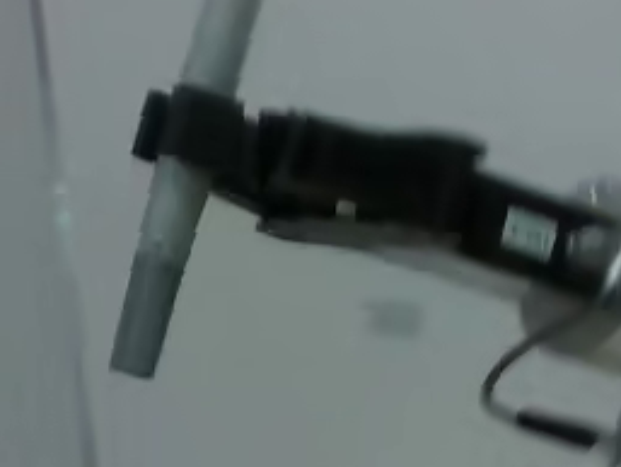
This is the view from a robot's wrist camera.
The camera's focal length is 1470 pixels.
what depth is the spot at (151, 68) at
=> 90.2cm
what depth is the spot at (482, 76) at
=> 86.3cm
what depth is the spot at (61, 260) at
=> 90.2cm
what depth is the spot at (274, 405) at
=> 88.3cm
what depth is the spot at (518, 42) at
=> 85.9cm
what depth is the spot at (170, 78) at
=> 89.9cm
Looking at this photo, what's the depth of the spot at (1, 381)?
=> 80.6cm
